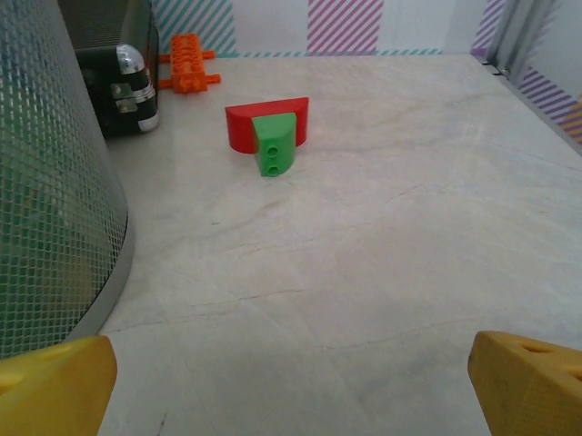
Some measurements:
How much is the distance from the red-and-green plastic block located at (x=268, y=134) to the point at (x=37, y=166)?
=> approximately 5.6 inches
Is the red-and-green plastic block located at (x=268, y=134) less than 4 inches out from the lens?
=> no
How do the point at (x=205, y=363) and the point at (x=37, y=166) compare, which is closer to the camera?
=> the point at (x=37, y=166)
9 inches — is the point at (x=408, y=413) closer than that to the camera?
=> yes
What's the 3D distance the point at (x=369, y=242) to the point at (x=316, y=66)?
=> approximately 10.0 inches
What is the true 3D distance from the point at (x=408, y=413) to the point at (x=95, y=69)?
=> approximately 11.0 inches
How far away does the point at (x=116, y=296) sit from the point where this was shot?
=> approximately 7.1 inches
